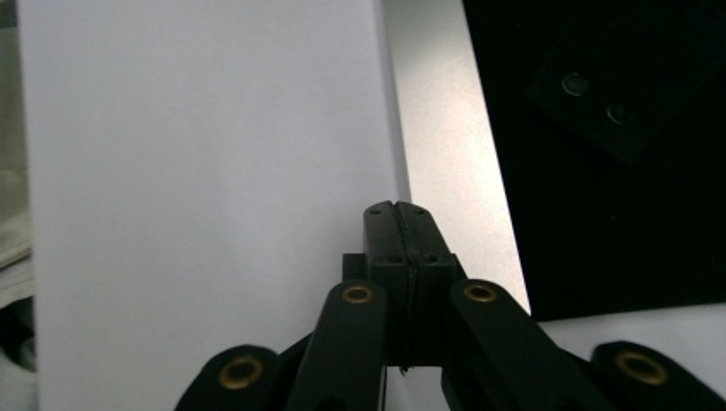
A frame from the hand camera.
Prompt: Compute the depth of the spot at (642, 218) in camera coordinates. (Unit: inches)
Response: 4.5 inches

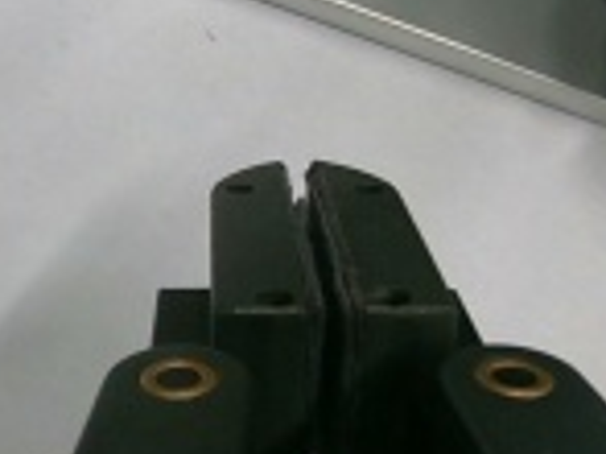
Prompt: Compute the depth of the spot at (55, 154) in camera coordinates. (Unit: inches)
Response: 5.2 inches

